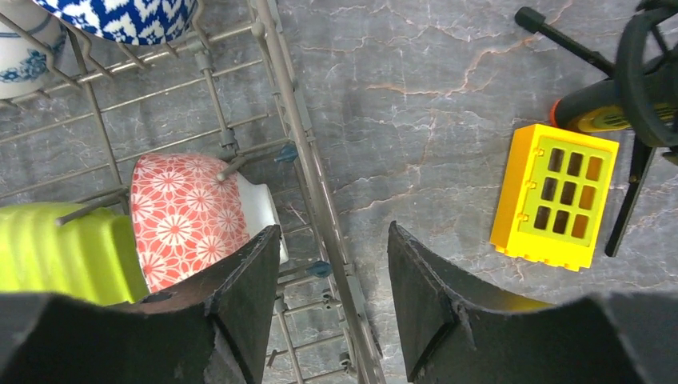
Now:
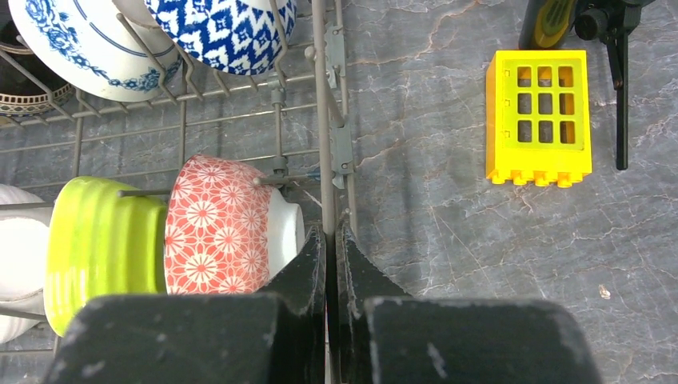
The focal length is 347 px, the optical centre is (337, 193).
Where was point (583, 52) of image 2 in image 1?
[616, 144]
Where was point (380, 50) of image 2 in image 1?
[409, 77]
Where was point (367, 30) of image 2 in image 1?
[399, 48]
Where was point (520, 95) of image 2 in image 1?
[547, 179]
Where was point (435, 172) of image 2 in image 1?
[442, 227]
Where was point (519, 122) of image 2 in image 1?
[539, 208]
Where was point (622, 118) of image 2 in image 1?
[627, 211]
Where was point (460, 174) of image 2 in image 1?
[466, 233]
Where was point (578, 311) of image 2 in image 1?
hidden
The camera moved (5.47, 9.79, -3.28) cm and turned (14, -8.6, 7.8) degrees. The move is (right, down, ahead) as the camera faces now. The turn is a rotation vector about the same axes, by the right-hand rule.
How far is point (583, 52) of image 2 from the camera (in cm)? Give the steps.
In image 1: (616, 144)
Lens distortion: small
With the camera's turn undone = (616, 144) rotated by (-14, 8.6, -7.8) degrees = (702, 182)
Disparity in y = 182 - 52 = 130 px
Pixels from centre = 182 - 193 = -11 px
Depth = (focal length · move down - pixels from centre · move ahead) / disparity = (347 · 9.79 - (-11) · (-3.28)) / 130 = (3397.13 - 36.08) / 130 = 3361.05 / 130 = 25.9 cm
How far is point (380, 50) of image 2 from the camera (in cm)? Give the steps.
In image 1: (409, 77)
Lens distortion: small
With the camera's turn undone = (409, 77) rotated by (-14, 8.6, -7.8) degrees = (449, 151)
Disparity in y = 151 - 50 = 101 px
Pixels from centre = 151 - 193 = -42 px
Depth = (focal length · move down - pixels from centre · move ahead) / disparity = (347 · 9.79 - (-42) · (-3.28)) / 101 = (3397.13 - 137.76) / 101 = 3259.37 / 101 = 32.3 cm
